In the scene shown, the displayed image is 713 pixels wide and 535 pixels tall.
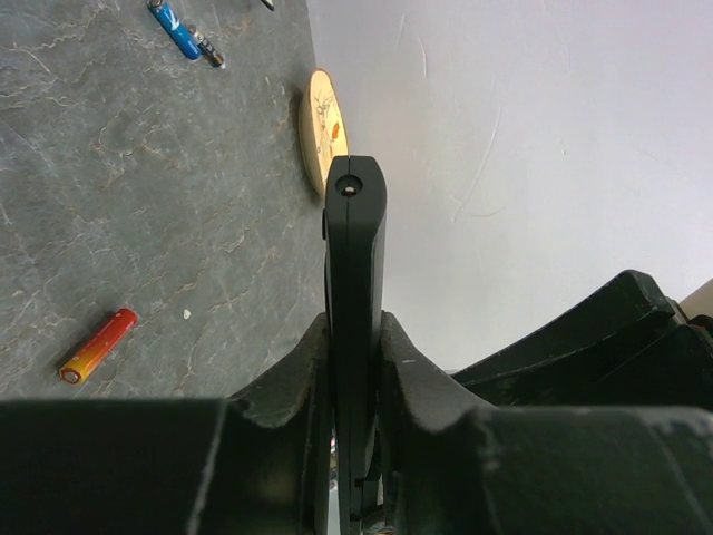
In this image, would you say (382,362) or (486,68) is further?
(486,68)

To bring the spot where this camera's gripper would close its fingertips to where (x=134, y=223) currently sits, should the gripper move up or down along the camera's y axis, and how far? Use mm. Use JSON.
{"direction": "up", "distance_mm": 44}

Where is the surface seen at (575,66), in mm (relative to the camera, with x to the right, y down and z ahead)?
(317, -302, 647)

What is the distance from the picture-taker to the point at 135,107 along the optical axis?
0.808 ft

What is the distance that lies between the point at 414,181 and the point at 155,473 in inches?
28.21

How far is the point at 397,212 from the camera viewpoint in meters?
0.740

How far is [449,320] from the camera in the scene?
78.5 cm

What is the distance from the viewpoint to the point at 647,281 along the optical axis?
158 mm

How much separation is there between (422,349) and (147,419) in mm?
797

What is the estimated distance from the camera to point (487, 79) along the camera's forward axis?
2.191 ft

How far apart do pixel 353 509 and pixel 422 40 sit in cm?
67.5

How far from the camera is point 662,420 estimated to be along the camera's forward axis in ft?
0.108

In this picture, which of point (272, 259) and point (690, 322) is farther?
point (272, 259)

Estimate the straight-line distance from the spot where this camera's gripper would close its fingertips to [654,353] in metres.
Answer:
0.107

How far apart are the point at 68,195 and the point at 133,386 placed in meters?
0.099

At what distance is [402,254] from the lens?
76.0cm

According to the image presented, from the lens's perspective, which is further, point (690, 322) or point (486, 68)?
point (486, 68)

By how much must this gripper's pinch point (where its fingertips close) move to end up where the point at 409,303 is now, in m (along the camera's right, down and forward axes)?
(0.085, 0.044, 0.636)

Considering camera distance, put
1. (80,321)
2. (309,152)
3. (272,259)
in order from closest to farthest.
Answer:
1. (80,321)
2. (272,259)
3. (309,152)

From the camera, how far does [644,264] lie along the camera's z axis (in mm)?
714

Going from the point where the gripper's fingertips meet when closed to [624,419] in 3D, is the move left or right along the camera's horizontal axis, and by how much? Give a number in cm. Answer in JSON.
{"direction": "right", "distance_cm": 2.2}

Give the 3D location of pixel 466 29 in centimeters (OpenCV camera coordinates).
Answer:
(15.5, -36.0, 65.3)

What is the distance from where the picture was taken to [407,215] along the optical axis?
29.10 inches

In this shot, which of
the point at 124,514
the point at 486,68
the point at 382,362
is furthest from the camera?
the point at 486,68

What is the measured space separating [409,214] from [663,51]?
0.435m

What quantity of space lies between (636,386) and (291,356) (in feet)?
0.425

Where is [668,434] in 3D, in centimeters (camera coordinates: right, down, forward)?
(2.3, 1.2, 3.2)
